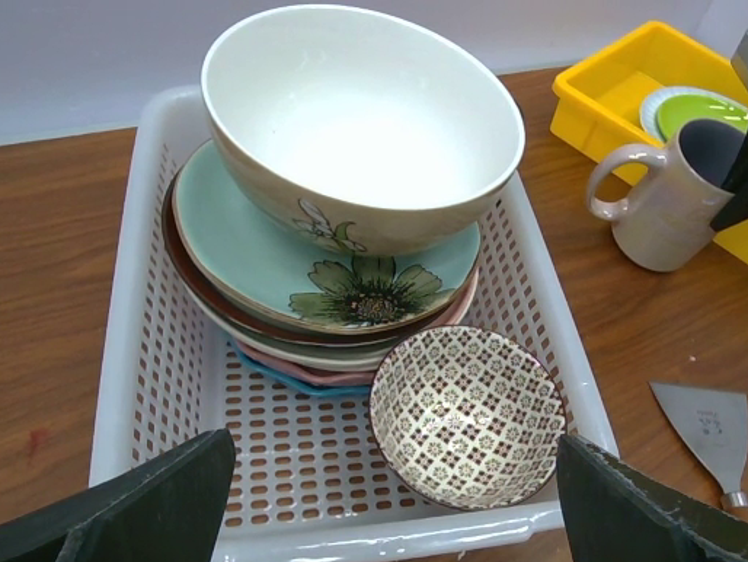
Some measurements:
The left-right offset of the large cream bowl at (358, 125) with respect to the end effector is 3.4 cm left.
Moving straight along its axis, the tool tip reaches the level of the large cream bowl at (358, 125) after 29.0 cm.
Distance from the fingertips to the white lattice bin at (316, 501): 23.9 cm.
To bring the tool in line with the small patterned bowl at (467, 417), nudge it right.
